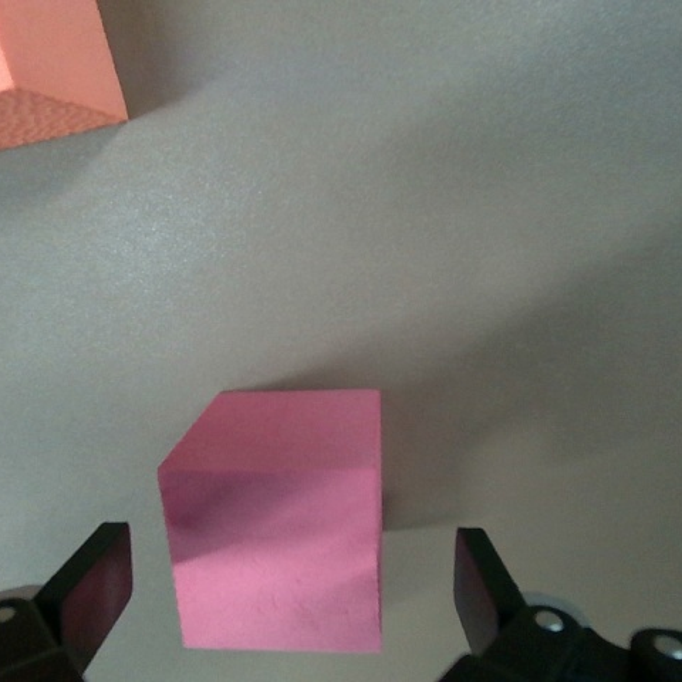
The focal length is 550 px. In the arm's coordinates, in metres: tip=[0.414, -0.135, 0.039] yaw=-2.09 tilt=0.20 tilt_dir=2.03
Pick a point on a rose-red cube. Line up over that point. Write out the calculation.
Rose-red cube: pixel (277, 547)
Where the gripper would land: (293, 555)
Offset right in the image ≈ -0.002 m
Offset up in the image ≈ 0.010 m
Image right, in the arm's axes = (cos(yaw), sin(yaw)) = (cos(-2.09), sin(-2.09)) = (-0.496, -0.868)
Image up, in the arm's axes = (-sin(yaw), cos(yaw)) = (0.868, -0.496)
Move = offset right * image right + offset up * image up = -0.002 * (-0.496, -0.868) + 0.010 * (0.868, -0.496) = (0.010, -0.003) m
New position = tip + move = (0.414, -0.135) + (0.010, -0.003) = (0.424, -0.138) m
Distance to move = sqrt(0.010^2 + (-0.003)^2) = 0.010 m
Lined up already (within 0.02 m)? 0.010 < 0.02, so yes
